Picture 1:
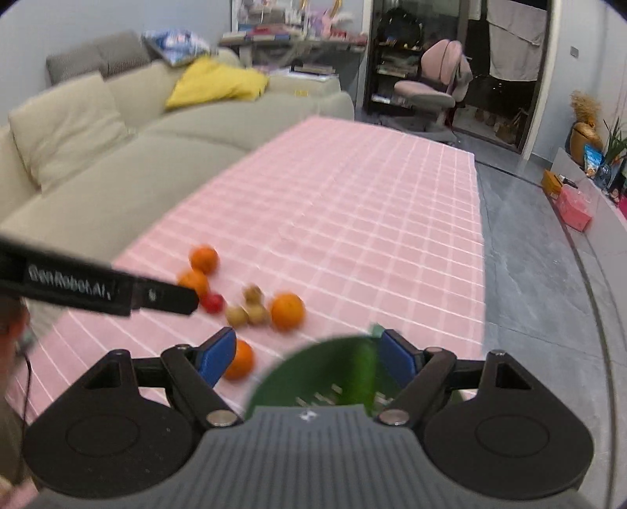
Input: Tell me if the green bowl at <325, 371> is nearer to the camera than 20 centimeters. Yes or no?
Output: no
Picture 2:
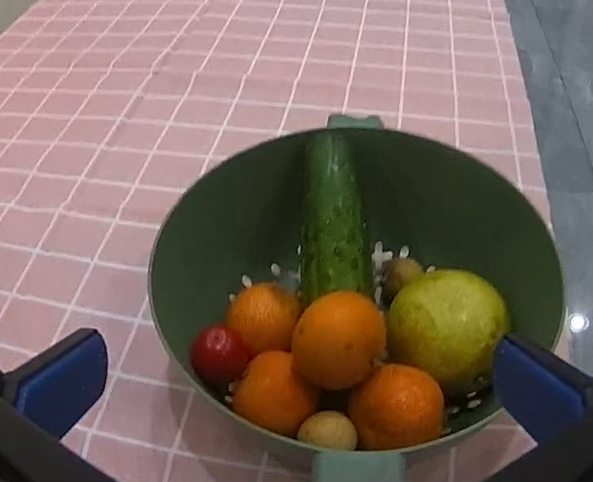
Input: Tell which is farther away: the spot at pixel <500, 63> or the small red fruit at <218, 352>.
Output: spot at pixel <500, 63>
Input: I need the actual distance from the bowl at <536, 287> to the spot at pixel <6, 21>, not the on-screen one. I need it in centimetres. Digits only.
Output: 73.9
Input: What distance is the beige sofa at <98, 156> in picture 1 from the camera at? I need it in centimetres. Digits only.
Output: 74.5
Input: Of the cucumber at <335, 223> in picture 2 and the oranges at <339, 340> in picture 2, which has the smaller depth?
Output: oranges
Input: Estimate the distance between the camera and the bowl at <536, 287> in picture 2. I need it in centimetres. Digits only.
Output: 28.2
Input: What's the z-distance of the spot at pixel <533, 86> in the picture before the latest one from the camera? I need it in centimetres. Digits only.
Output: 201.0
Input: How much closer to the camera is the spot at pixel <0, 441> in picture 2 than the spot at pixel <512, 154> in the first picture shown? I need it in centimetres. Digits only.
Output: 212.6
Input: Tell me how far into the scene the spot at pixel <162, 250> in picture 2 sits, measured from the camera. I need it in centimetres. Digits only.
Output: 29.2
